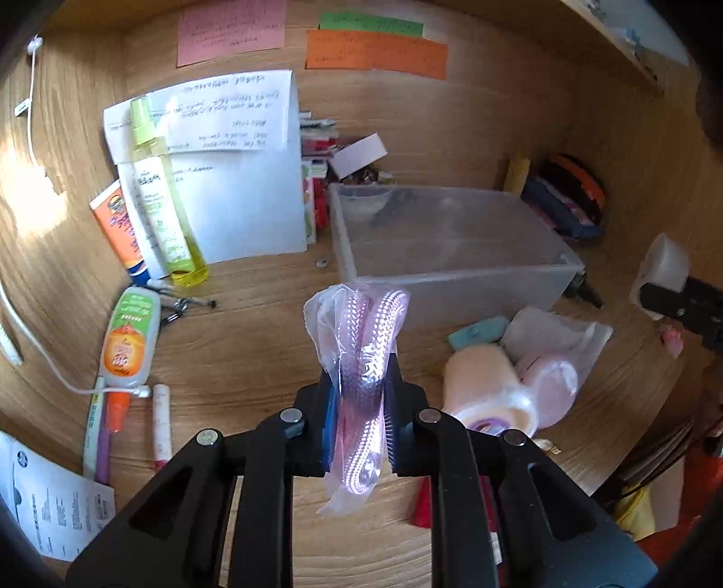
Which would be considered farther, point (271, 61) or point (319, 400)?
point (271, 61)

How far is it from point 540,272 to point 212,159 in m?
0.332

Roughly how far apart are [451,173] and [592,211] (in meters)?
0.280

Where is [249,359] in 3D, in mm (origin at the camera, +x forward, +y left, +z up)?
(223, 97, -58)

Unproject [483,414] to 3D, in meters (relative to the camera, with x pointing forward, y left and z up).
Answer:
(0.140, -0.072, -0.071)

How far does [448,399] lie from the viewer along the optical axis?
0.169m

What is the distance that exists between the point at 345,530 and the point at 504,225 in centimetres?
40.3

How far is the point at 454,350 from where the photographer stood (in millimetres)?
237

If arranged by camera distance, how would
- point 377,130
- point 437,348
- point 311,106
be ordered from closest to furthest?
point 437,348 < point 311,106 < point 377,130

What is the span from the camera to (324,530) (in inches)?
5.19

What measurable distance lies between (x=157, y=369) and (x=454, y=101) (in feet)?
1.740

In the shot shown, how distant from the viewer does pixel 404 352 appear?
0.238 m

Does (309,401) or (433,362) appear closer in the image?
(309,401)

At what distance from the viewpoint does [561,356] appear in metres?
0.166

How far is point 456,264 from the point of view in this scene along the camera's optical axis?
0.325 meters

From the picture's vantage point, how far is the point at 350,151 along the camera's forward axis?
12.41 inches

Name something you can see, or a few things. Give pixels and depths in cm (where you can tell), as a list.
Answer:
- yellow spray bottle [163,194]: 19.7 cm
- jar [665,267]
- orange tube [118,227]
- orange-capped bottle [128,344]: 18.3 cm
- clear plastic storage box [452,243]
- pink braided cord [362,361]

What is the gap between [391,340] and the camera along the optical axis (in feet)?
0.365
